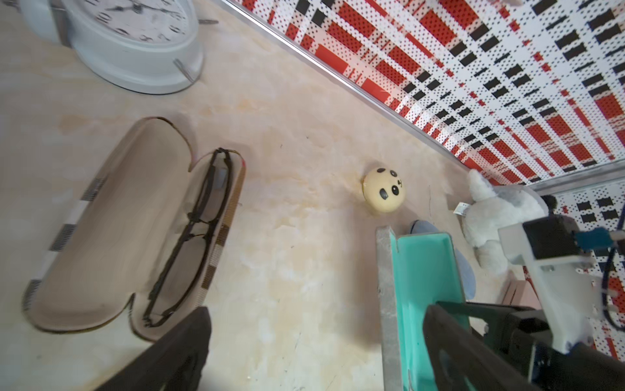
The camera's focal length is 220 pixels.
Prompt: Work out how far the dog @ (490, 216) is from the camera's viewpoint.
Response: 41.1 centimeters

Prompt: Please tell me the depth of the table @ (287, 254) as seen from the camera.
Response: 25.9 centimeters

Prompt: Length of the straight line joining the dog @ (490, 216) and the surface at (486, 378)?
Response: 44.6 centimeters

